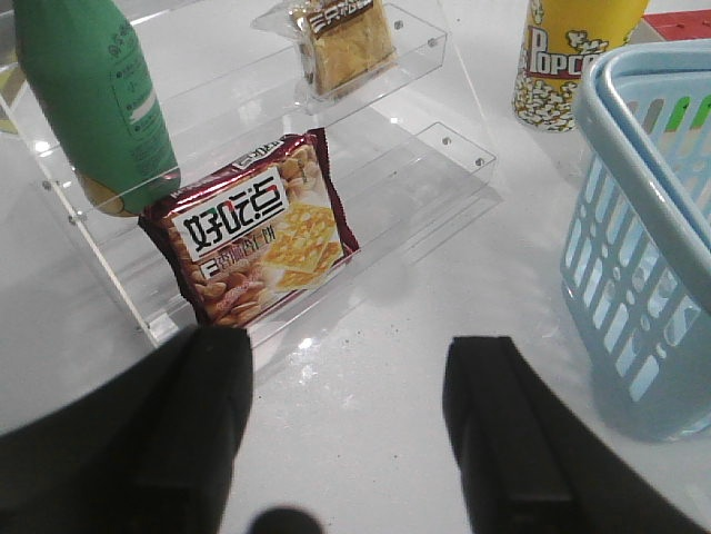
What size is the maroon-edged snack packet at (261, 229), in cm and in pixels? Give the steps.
True span ≈ 13.5 cm
Opposite edges: (176, 277), (334, 190)
Span in the image = √((334 − 176)² + (277 − 190)²) = 180 px
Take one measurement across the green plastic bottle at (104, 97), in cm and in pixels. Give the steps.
True span ≈ 6.2 cm
Opposite edges: (47, 117), (151, 82)
Span in the image = √((151 − 47)² + (117 − 82)²) = 110 px
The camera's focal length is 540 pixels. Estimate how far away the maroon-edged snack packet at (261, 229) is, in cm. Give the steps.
Depth = focal length × true span / span in the image = 540 × 13.5 / 180 = 40.5 cm
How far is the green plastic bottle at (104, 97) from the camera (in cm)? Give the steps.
Depth = focal length × true span / span in the image = 540 × 6.2 / 110 = 30.4 cm
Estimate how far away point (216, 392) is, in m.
0.09
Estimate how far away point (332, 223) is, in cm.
42.8
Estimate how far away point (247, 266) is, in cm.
38.8
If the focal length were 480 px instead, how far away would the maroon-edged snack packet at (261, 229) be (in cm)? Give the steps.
Depth = focal length × true span / span in the image = 480 × 13.5 / 180 = 36.0 cm
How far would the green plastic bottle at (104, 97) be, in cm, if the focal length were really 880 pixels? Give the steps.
Depth = focal length × true span / span in the image = 880 × 6.2 / 110 = 49.6 cm
